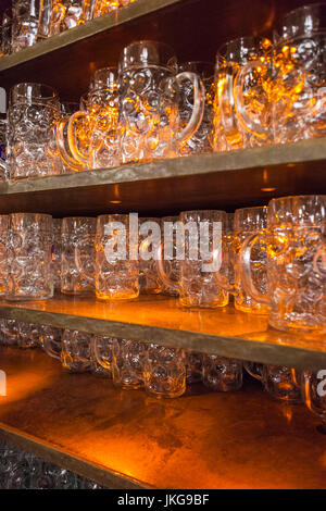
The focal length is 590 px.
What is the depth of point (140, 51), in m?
1.035
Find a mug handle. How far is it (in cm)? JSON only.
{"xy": [241, 104], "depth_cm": 93.1}
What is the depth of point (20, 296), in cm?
125.5
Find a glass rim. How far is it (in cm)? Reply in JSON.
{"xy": [138, 64], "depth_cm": 103.7}
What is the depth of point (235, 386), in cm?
126.1
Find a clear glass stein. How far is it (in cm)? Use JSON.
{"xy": [154, 103], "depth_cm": 103.7}
